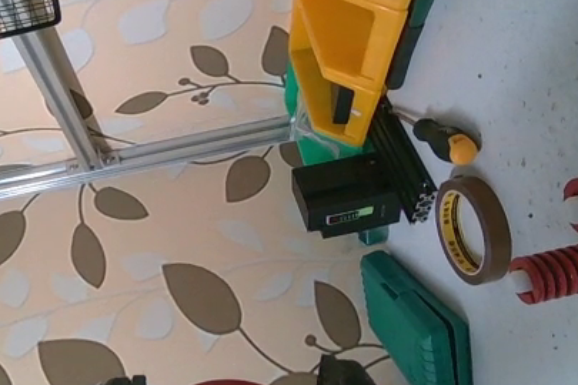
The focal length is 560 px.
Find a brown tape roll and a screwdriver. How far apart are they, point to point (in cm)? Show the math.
Brown tape roll: at (477, 268), depth ≈ 51.1 cm
Screwdriver: at (453, 146), depth ≈ 47.6 cm
Difference in the image plane ≈ 11.6 cm
Depth difference = 51.1 - 47.6 = 3.5 cm
Distance = sqrt(difference in the image plane^2 + depth difference^2) = sqrt(11.6^2 + 3.5^2) = 12.1 cm
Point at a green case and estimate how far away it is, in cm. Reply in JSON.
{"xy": [424, 335], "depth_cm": 57.8}
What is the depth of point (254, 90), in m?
0.865
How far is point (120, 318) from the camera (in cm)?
84.6
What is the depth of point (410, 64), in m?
0.582
